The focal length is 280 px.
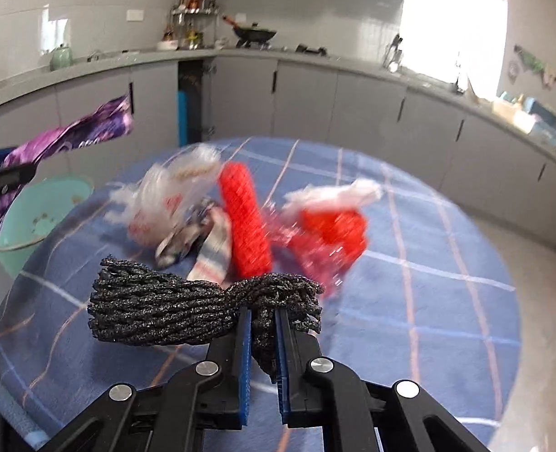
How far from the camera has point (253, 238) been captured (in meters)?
0.245

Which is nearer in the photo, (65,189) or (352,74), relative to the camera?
(65,189)

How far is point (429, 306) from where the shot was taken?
0.248 metres

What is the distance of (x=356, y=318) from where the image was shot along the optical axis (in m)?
0.232

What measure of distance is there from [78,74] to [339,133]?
1540mm

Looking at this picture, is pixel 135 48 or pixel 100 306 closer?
pixel 100 306

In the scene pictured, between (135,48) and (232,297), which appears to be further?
(135,48)

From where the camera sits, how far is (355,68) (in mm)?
1496

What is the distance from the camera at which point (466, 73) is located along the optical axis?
1490mm

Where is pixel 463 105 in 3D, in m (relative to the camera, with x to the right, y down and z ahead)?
(1.213, -0.795, 1.411)

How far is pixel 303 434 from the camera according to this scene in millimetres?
137

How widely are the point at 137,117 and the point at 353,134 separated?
4.289 ft

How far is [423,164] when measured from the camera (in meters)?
1.716

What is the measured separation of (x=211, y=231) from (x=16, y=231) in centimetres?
45.5

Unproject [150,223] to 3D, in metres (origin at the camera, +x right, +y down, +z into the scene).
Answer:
(-0.114, -0.004, 0.233)

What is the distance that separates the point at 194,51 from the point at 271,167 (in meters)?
1.409

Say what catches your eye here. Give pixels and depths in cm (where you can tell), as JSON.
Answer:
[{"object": "red net roll", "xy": [246, 223]}, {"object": "striped rag", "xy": [212, 245], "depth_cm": 23.0}, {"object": "red plastic bag", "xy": [330, 232], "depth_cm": 26.3}, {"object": "blue checked tablecloth", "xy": [421, 309], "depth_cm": 24.5}]

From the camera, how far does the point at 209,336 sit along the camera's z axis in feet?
0.396
